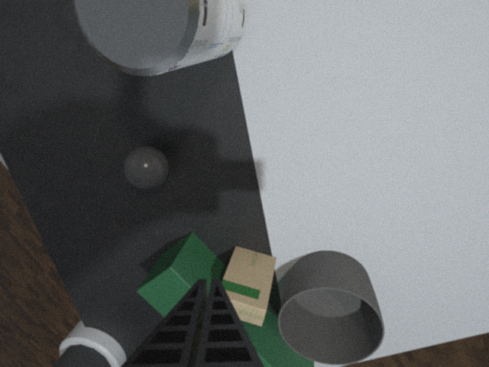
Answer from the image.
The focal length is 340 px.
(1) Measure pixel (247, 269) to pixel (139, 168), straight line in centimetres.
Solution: 14
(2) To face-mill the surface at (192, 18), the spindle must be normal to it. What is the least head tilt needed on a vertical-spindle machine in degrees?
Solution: 45
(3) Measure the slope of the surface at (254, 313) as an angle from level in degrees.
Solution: 0
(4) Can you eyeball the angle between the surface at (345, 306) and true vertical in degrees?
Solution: 90
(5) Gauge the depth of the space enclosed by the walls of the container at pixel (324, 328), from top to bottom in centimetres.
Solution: 5
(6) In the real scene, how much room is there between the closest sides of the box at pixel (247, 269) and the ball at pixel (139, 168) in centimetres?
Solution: 10
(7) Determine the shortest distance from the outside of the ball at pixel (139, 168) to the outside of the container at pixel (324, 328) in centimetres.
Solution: 15
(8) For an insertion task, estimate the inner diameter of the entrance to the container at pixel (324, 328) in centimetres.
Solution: 9
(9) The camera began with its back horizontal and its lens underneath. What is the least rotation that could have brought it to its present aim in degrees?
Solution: 27
